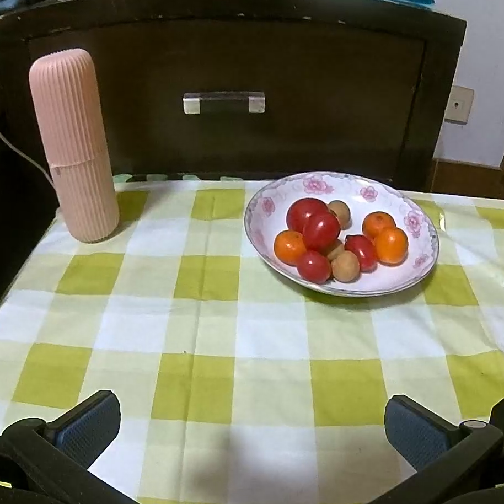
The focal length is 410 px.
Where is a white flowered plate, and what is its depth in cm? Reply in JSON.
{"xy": [365, 195], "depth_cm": 42.8}
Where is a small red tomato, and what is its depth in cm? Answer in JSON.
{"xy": [359, 245], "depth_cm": 35.8}
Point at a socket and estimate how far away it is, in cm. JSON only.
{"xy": [460, 103], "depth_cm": 81.4}
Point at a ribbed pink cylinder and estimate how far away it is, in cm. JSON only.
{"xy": [62, 78], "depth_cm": 27.2}
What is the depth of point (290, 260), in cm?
35.7
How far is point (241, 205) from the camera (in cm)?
44.1
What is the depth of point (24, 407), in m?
0.266
